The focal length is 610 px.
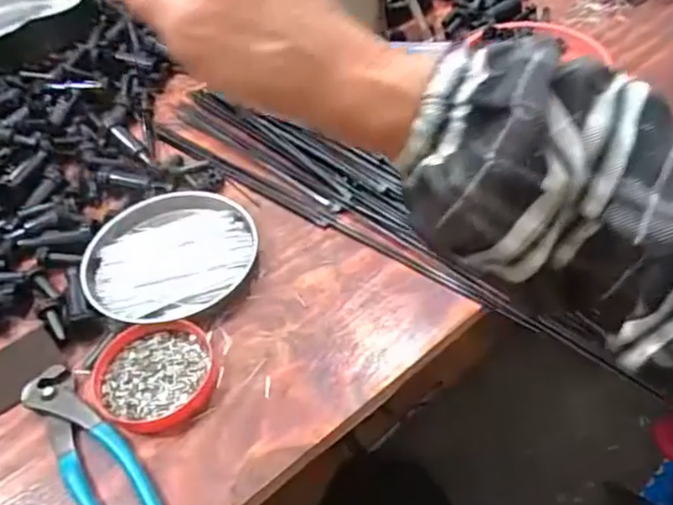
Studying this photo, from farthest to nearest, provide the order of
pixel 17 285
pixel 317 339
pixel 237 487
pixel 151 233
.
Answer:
pixel 151 233, pixel 17 285, pixel 317 339, pixel 237 487

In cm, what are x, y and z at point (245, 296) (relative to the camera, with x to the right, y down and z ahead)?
(-7.0, 3.5, 49.1)

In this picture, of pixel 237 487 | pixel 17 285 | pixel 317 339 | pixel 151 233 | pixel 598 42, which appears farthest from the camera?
pixel 598 42

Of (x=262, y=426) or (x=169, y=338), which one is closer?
(x=262, y=426)

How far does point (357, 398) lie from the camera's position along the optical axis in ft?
1.343

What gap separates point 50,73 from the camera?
0.683 m

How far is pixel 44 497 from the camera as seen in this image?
0.397m

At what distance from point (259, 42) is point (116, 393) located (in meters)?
0.294

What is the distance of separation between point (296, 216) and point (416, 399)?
0.843 meters

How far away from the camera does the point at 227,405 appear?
42.3 centimetres

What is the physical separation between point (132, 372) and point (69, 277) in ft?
0.374

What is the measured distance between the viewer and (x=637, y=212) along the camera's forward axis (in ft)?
0.685

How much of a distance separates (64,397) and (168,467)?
0.309ft

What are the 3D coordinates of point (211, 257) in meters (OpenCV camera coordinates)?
(-0.103, 0.005, 0.521)

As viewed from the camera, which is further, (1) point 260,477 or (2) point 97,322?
(2) point 97,322

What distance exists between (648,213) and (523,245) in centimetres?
4.4

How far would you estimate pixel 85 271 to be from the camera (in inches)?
19.86

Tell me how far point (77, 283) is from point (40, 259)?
0.145 ft

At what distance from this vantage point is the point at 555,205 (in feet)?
0.695

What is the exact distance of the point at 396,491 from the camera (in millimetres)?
586

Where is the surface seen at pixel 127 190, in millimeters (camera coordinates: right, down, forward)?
(-188, -55, 578)

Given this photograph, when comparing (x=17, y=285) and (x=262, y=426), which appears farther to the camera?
(x=17, y=285)

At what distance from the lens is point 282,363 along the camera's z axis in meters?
0.438
